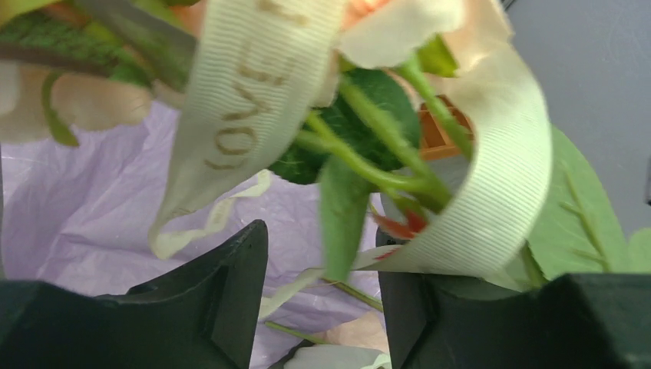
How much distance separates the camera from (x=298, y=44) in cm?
6.3

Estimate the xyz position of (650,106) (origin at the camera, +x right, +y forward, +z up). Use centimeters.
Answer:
(56.5, 57.1, 13.9)

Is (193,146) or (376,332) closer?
(193,146)

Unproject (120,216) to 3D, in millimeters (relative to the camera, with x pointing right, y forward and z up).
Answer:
(-280, 451, -40)

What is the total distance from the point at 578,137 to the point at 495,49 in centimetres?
75.3

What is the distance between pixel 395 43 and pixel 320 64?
0.053ft

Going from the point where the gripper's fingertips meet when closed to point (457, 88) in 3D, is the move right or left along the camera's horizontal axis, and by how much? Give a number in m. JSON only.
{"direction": "right", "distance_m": 0.038}

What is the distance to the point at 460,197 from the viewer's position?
7.1cm

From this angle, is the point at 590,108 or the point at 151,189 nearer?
the point at 151,189

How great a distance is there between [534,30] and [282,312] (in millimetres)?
757

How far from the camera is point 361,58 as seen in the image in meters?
0.068

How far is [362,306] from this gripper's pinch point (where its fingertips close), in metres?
0.398

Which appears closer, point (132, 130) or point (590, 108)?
point (132, 130)

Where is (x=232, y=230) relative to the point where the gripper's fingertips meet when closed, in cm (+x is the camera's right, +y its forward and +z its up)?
(-13.6, 34.3, -4.7)

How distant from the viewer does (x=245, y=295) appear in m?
0.107

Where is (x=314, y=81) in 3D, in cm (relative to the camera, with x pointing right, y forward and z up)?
(-0.2, 6.7, 2.1)

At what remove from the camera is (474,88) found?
0.281 ft

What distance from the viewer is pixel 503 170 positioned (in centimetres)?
7.2

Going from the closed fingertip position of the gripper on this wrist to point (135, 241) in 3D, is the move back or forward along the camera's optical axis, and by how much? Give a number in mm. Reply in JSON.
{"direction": "forward", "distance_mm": 292}

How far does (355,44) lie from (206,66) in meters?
0.029

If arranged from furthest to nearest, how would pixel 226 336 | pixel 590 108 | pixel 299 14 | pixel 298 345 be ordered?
pixel 590 108 > pixel 298 345 > pixel 226 336 > pixel 299 14

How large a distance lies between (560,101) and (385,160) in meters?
0.790

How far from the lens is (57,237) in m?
0.406

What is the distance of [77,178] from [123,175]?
0.065m

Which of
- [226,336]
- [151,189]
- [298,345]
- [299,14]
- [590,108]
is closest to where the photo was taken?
[299,14]

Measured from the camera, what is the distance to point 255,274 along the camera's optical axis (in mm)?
122

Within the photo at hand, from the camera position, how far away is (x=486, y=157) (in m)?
0.072
